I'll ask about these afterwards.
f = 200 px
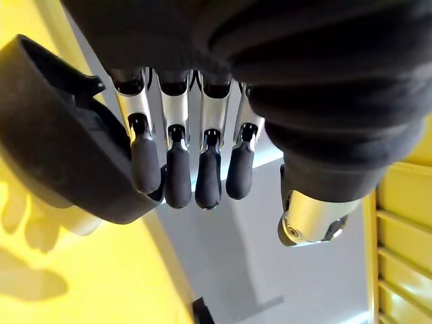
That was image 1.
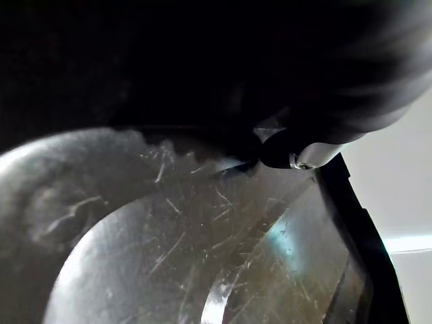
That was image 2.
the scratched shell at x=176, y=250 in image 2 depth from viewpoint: 0.087 m
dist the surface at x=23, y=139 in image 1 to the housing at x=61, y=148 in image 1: 0.018 m
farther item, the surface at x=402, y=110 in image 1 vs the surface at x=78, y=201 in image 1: The surface at x=78, y=201 in image 1
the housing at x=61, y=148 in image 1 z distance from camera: 0.123 m
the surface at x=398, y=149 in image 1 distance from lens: 0.063 m
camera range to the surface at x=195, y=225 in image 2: 0.092 m
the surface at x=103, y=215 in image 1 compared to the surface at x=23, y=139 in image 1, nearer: The surface at x=23, y=139 in image 1
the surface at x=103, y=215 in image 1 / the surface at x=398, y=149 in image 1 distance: 0.167 m
